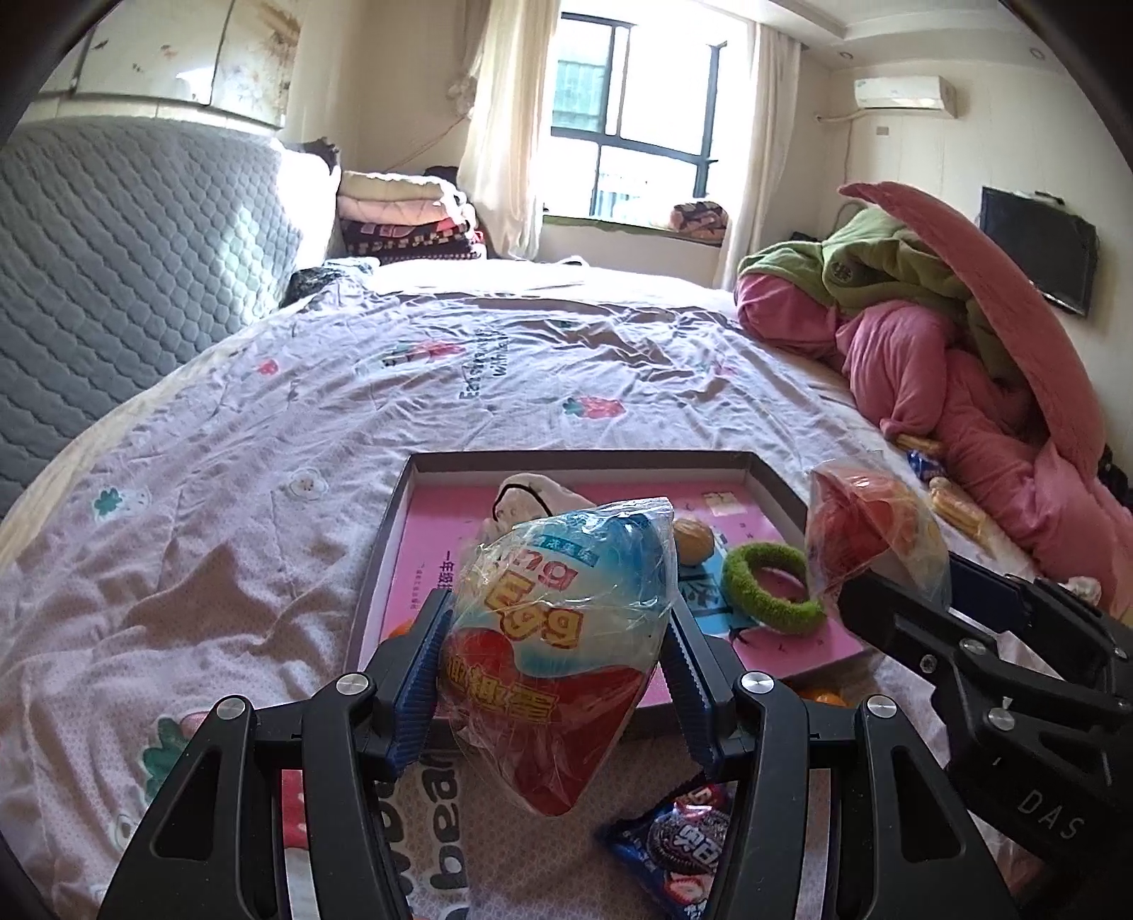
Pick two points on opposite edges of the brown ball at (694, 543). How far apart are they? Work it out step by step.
Real size: about 3.2 cm
Opposite edges: (689, 516), (699, 563)
Size in the image = sqrt((699 - 689)^2 + (563 - 516)^2) = 48 px
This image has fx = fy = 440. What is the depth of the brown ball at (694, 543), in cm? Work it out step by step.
Distance from the camera = focal length * real size / size in the image = 440 * 3.2 / 48 = 29.3 cm
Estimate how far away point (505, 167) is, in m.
2.026
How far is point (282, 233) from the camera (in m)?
0.937
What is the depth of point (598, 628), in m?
0.082
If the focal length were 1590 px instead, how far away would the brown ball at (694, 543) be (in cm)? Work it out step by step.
Distance from the camera = focal length * real size / size in the image = 1590 * 3.2 / 48 = 106.0 cm
